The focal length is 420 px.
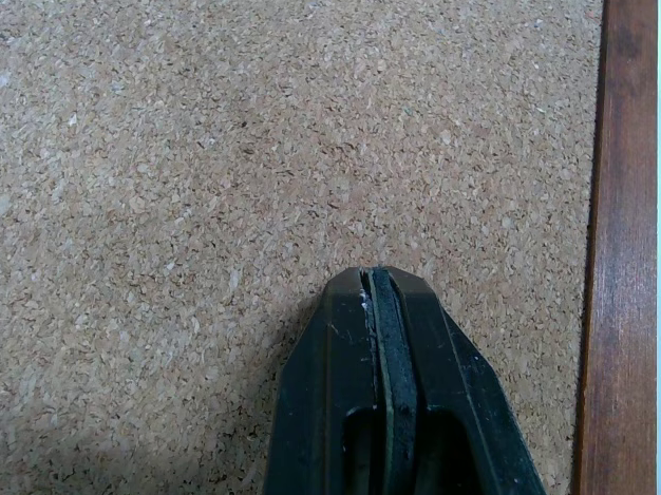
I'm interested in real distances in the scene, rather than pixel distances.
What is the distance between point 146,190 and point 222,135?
2.5cm

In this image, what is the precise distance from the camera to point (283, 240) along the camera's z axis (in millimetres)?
106

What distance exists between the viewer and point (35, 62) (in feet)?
0.383

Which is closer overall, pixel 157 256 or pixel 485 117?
pixel 157 256

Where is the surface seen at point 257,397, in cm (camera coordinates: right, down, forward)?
(-1.7, 3.4, 9.4)

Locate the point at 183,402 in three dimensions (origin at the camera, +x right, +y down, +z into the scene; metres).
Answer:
(-0.033, 0.035, 0.092)

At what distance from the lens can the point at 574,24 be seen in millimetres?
139

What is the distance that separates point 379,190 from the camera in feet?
0.370

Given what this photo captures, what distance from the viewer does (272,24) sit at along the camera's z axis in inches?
5.03

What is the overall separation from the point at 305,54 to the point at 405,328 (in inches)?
3.64

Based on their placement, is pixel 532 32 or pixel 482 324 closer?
pixel 482 324

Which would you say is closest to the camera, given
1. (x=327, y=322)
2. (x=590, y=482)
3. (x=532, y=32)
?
(x=327, y=322)

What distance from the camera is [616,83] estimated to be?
130mm

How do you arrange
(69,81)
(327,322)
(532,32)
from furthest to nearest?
(532,32)
(69,81)
(327,322)

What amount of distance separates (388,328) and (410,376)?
1.1 centimetres

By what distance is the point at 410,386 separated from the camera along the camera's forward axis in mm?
62

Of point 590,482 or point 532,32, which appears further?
point 532,32

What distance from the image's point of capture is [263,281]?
0.336 feet

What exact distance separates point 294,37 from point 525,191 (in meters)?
0.083

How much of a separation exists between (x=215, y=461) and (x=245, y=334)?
1.10 inches

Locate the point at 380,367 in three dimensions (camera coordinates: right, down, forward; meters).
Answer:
(0.008, 0.019, 0.065)

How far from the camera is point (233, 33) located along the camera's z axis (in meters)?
0.125
